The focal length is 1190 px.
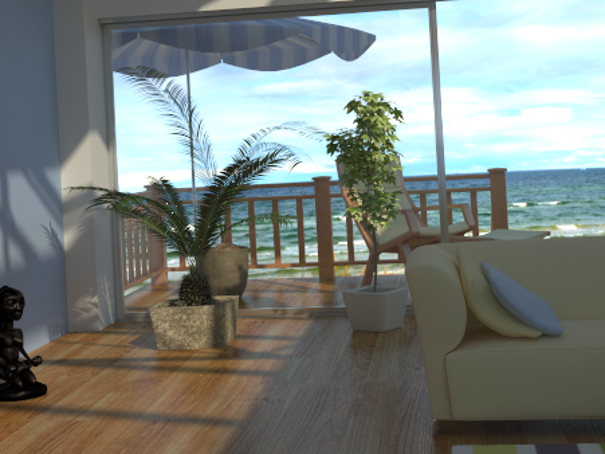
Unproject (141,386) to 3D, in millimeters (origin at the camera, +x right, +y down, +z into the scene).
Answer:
(-773, 757, 5762)

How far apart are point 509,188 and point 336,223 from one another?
264 inches

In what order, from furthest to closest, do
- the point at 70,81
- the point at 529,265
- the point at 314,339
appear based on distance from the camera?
the point at 70,81 > the point at 314,339 > the point at 529,265

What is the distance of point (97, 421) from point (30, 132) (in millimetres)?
2427

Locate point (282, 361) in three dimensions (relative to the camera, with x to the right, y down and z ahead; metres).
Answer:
(-0.11, 0.69, 6.22)

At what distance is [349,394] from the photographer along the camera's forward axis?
5384mm

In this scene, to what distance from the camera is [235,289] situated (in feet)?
25.7

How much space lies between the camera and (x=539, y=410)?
14.7 ft

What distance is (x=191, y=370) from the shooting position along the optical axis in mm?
6112

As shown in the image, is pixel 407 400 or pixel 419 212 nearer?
pixel 407 400

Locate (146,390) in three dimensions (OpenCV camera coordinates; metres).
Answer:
(-0.73, 0.76, 5.66)

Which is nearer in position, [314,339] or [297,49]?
[314,339]

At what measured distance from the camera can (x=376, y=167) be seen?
6.88 metres

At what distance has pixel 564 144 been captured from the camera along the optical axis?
45.7ft

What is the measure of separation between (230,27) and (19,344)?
2.85m

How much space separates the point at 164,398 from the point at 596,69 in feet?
31.5

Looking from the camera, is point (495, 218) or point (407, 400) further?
point (495, 218)

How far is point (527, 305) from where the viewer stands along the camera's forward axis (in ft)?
15.0

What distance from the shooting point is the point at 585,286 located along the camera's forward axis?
505 cm

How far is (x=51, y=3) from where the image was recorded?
24.2 ft

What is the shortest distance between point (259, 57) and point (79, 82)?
1178mm

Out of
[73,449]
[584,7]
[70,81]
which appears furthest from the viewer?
[584,7]

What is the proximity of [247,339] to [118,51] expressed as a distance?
7.16 ft
